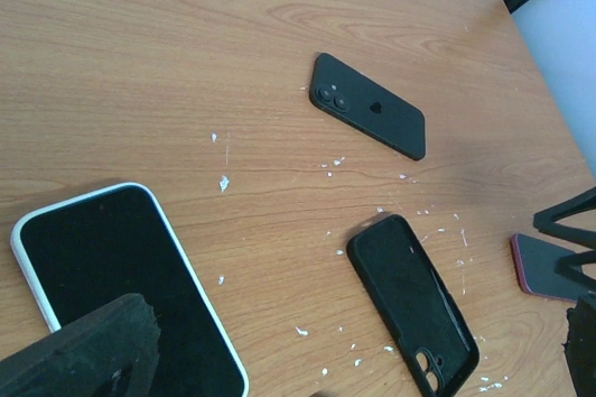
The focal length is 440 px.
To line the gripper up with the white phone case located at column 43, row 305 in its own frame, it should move 16.0 cm left and 8.7 cm down.
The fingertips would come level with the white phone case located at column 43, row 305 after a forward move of 9.5 cm.
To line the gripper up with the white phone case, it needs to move 16.0 cm left.
